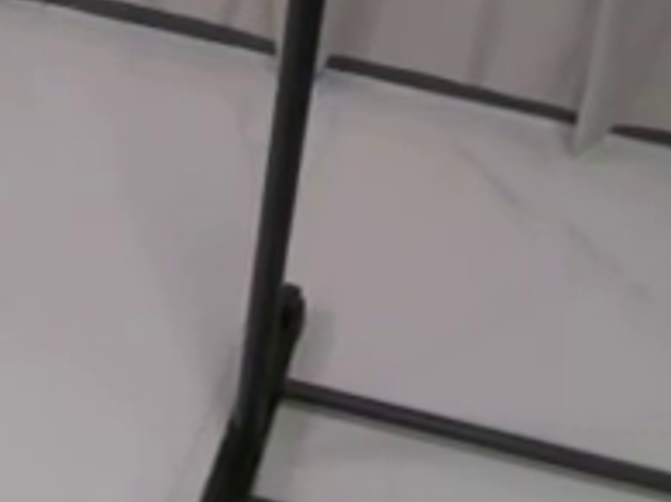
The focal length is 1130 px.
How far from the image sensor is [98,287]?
1128 mm

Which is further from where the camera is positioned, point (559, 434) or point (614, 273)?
point (614, 273)

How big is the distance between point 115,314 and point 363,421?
0.265 metres

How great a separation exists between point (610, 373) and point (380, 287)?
0.806 ft

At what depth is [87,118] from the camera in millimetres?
1356

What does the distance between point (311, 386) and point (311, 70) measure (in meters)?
0.411

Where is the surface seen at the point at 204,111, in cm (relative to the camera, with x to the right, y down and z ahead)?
(-16.8, -17.8, 141.5)

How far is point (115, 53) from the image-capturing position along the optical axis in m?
1.480

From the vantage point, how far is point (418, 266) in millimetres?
1244

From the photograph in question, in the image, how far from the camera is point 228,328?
1113 mm

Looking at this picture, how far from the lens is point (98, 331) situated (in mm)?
1080

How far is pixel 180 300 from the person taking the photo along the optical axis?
1.134 m

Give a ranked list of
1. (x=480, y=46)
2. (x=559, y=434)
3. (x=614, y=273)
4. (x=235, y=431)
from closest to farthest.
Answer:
(x=235, y=431) → (x=559, y=434) → (x=614, y=273) → (x=480, y=46)

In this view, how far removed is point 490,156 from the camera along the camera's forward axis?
143.3cm

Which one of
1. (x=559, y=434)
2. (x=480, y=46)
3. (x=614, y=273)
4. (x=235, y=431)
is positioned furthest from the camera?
(x=480, y=46)

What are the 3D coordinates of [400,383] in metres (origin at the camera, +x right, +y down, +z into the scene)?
(0.060, 0.126, 1.102)

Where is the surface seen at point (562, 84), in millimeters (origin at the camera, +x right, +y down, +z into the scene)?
(295, -221, 1490)

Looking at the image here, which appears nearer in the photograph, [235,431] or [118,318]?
[235,431]

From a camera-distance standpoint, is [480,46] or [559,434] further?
[480,46]

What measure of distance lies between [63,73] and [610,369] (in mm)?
762

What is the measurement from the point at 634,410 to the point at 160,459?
46.2cm

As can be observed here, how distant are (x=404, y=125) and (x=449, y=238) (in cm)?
22.5

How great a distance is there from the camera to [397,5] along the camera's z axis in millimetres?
1497
